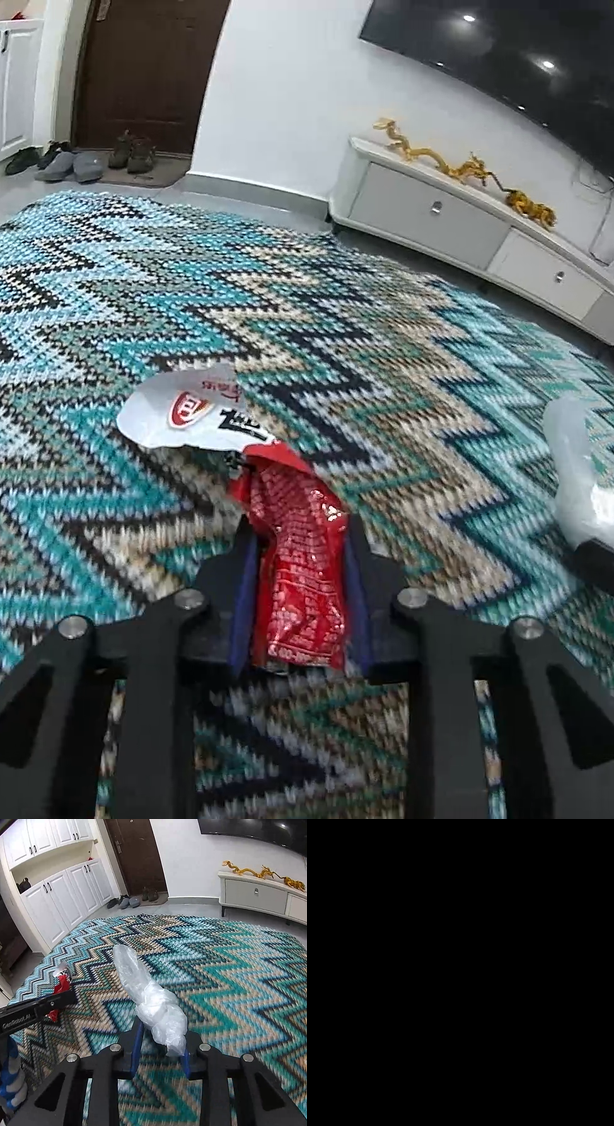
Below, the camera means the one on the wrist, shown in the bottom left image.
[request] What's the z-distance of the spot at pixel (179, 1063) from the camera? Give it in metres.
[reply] approx. 0.099 m
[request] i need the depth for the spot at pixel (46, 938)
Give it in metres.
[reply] approx. 1.370 m
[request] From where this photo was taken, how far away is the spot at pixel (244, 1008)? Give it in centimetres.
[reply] approx. 11.7 cm
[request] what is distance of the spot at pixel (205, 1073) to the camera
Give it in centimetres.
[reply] approx. 5.8 cm
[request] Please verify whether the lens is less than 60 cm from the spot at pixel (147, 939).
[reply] yes
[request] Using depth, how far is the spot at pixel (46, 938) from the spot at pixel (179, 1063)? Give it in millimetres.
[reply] approx. 1889 mm
